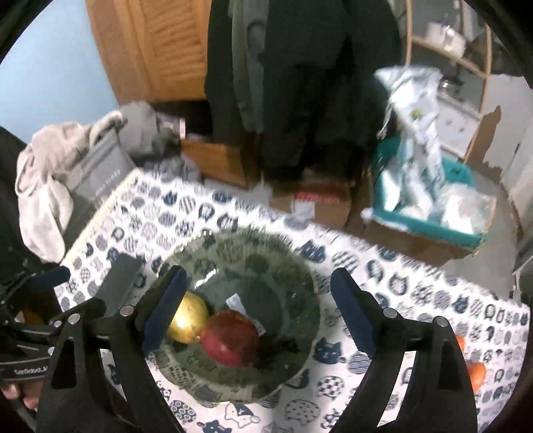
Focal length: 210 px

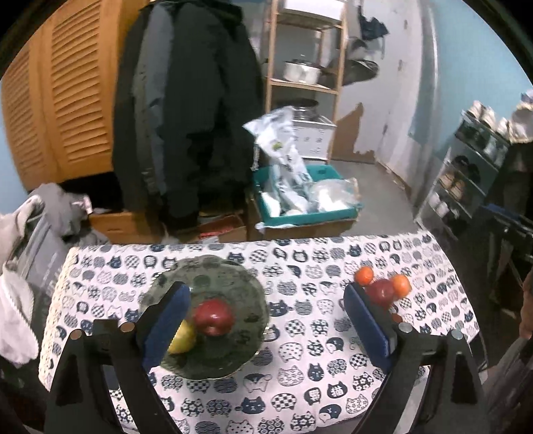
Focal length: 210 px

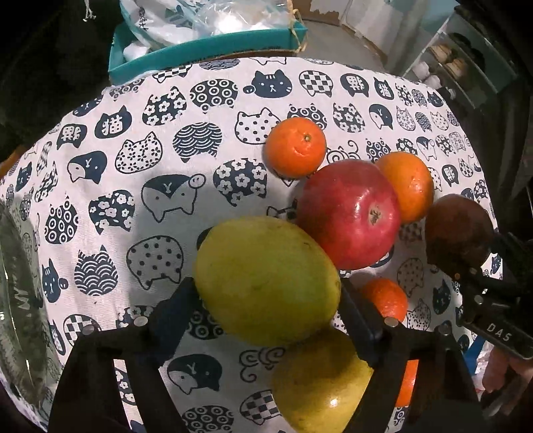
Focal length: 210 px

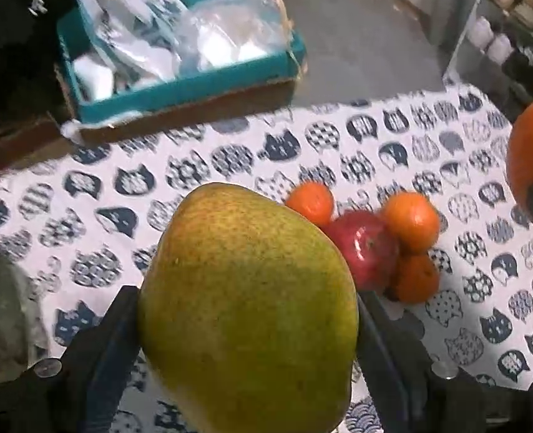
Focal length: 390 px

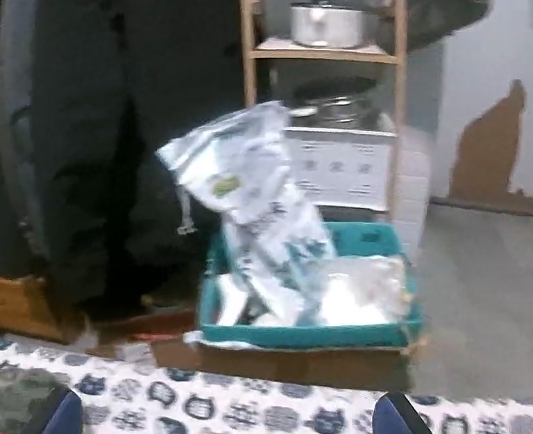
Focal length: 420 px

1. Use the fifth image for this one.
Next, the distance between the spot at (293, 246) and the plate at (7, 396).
50.5 centimetres
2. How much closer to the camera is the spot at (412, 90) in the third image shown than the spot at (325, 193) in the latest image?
63.6 centimetres
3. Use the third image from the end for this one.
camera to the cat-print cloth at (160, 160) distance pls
13.8 centimetres
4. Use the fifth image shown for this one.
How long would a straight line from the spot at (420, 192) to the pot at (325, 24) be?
62.0 centimetres
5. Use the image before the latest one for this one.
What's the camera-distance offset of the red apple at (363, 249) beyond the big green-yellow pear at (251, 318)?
20.7 centimetres
